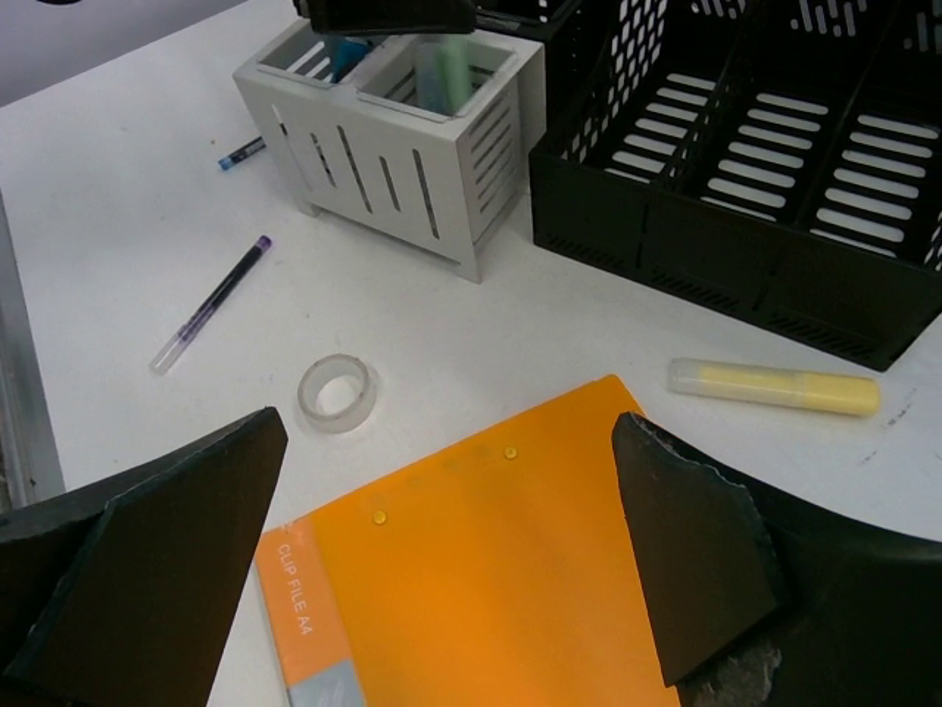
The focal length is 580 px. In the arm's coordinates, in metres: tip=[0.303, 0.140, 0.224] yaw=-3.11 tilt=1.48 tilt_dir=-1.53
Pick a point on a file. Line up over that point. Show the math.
File: at (484, 589)
Spot straight below the gripper: (497, 595)
Error right in the picture ≈ -0.007 m
Error up in the picture ≈ 0.003 m
Picture right, in the arm's axes = (cos(yaw), sin(yaw)) = (cos(-3.11), sin(-3.11)) = (-1.000, -0.032)
Picture up, in the arm's axes = (-sin(yaw), cos(yaw)) = (0.032, -1.000)
Move = error right · picture right + error up · picture up = -0.007 · (-1.000, -0.032) + 0.003 · (0.032, -1.000) = (0.007, -0.003) m
New position = tip + move = (0.303, 0.140) + (0.007, -0.003) = (0.310, 0.137) m
Length of the move = √(0.007² + (-0.003)²) = 0.008 m
Lined up before the move (within 0.02 m)? 0.008 < 0.02, so yes
